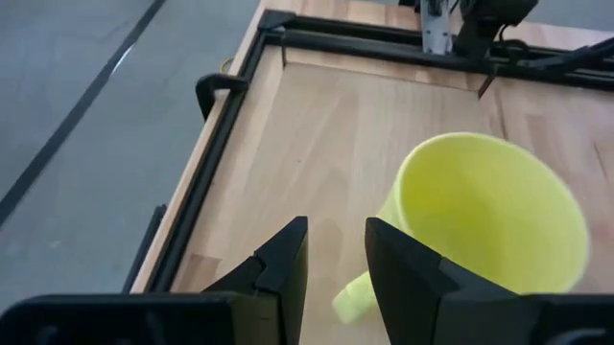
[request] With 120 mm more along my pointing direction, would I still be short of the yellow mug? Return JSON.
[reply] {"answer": false}
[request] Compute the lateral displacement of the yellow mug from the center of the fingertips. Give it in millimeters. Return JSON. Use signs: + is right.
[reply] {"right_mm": 80}
